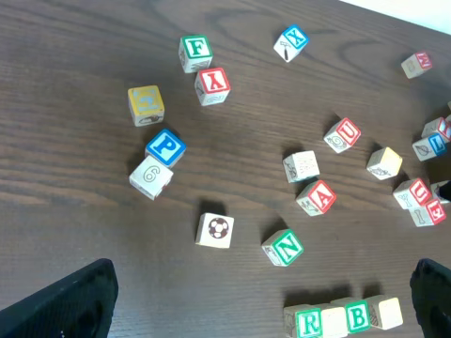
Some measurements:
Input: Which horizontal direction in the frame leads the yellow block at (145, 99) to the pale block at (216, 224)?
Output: right
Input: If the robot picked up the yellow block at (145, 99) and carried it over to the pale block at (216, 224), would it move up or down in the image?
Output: down
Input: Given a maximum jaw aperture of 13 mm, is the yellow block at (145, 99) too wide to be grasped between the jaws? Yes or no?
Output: yes
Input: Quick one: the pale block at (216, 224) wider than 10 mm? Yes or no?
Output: yes
